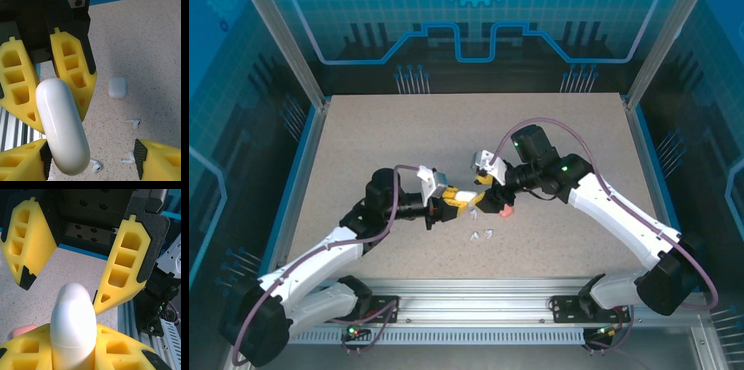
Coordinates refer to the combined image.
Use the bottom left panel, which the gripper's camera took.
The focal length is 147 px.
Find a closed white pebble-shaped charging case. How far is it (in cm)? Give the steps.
Location: (74, 320)
Endpoints: (50, 326), (96, 326)
Size in the image = 96 - 50 = 46 px
Real size ≈ 2.0 cm
Distance = focal length × real size / size in the image = 147 × 2.0 / 46 = 6.4 cm
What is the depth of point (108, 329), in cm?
7.8
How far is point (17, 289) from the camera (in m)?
0.440
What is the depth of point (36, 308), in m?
0.396
